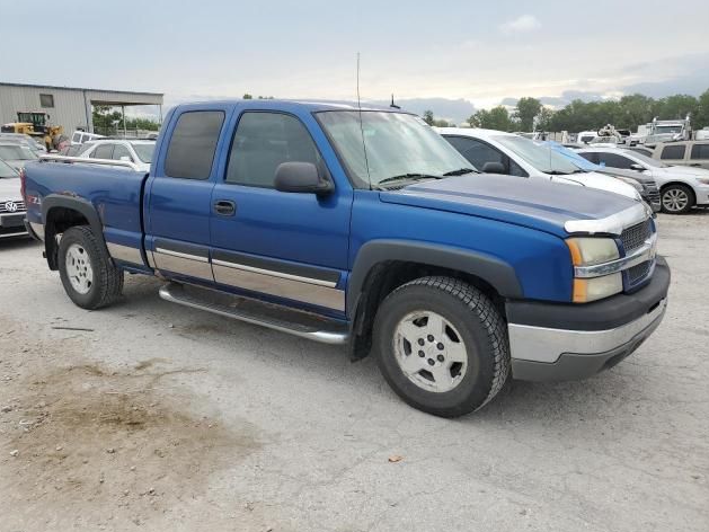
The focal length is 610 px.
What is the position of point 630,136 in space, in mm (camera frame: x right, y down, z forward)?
(19550, -9140, 43041)

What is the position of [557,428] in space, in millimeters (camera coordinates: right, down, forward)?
(1179, 947, 3529)

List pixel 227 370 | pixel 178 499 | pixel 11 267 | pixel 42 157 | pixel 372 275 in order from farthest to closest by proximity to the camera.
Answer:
pixel 11 267, pixel 42 157, pixel 227 370, pixel 372 275, pixel 178 499

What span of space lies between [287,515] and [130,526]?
691mm

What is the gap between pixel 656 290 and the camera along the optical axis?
360cm

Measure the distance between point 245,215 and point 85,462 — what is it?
1.84 m

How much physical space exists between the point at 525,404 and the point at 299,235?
5.91 ft

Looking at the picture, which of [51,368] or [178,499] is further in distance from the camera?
[51,368]

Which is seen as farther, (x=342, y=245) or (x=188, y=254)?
(x=188, y=254)

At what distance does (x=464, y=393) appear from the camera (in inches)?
136

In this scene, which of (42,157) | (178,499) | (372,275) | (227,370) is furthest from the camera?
(42,157)

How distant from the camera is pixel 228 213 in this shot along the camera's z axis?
169 inches

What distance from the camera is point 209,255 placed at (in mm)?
4497

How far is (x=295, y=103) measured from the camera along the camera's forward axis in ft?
13.8

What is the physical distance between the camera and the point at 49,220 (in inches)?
232

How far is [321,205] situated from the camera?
3844mm

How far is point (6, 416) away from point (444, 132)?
21.7 feet

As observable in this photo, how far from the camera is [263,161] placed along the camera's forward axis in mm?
4250

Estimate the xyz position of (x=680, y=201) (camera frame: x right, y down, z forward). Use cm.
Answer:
(728, -145, 1359)

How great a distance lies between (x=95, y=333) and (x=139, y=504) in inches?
107

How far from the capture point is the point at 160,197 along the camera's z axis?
15.6 feet

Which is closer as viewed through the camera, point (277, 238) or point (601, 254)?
point (601, 254)

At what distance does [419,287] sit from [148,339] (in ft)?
8.61
